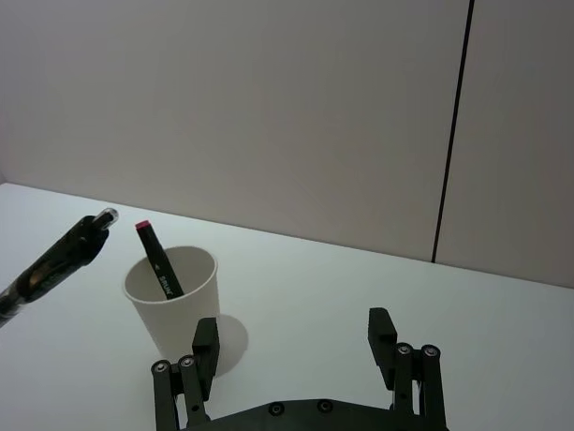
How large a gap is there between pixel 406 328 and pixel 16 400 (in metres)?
0.426

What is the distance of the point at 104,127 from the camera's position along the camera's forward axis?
2.106 feet

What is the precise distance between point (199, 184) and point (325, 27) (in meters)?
0.321

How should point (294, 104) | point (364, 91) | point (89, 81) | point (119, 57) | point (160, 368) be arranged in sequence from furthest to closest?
point (89, 81)
point (119, 57)
point (294, 104)
point (364, 91)
point (160, 368)

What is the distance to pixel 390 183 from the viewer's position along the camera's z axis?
47.6cm

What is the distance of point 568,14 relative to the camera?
32.1 centimetres

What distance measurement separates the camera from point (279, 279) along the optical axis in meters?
0.506

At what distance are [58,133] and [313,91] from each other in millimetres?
530

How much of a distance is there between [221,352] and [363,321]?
167 mm

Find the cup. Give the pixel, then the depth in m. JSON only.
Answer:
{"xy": [179, 304], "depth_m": 0.319}

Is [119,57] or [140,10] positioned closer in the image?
[140,10]

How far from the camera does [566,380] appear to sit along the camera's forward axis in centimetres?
35.4

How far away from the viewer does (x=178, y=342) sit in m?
0.343

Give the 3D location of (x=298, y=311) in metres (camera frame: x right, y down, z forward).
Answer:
(0.014, 0.118, 0.454)

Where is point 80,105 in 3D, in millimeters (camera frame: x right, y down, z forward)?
(-360, -192, 637)

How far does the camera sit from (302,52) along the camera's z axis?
440 mm

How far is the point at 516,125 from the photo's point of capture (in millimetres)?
381

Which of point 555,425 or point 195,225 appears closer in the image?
point 555,425
